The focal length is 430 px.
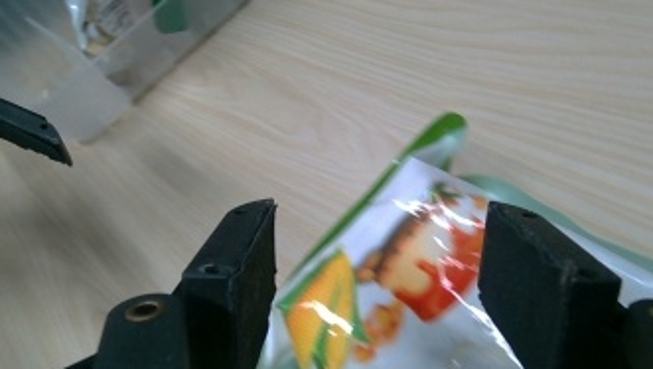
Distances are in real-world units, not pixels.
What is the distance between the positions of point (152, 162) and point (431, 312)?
0.25 m

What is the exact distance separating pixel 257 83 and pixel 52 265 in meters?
0.19

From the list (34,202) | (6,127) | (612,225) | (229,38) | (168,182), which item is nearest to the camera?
(612,225)

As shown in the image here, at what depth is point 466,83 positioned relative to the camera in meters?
0.26

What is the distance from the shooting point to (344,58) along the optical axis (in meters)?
0.31

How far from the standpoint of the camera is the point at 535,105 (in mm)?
233

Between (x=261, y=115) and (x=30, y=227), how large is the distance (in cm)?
19.8

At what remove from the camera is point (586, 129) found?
213mm

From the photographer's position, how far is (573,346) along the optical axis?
0.07 m

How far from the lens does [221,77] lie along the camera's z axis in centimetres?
35.5

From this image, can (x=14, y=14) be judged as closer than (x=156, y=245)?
No

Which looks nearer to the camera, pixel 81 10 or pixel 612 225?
pixel 612 225

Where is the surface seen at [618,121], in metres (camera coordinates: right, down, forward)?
(0.146, -0.032, 0.210)

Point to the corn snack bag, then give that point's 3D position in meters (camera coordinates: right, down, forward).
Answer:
(393, 296), at (0.023, 0.039, 0.145)

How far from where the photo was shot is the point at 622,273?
5.42 inches

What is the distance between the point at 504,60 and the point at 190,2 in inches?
10.28

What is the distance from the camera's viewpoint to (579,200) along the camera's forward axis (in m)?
0.19

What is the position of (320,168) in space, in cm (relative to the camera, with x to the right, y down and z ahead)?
(-0.3, -0.9, 26.0)
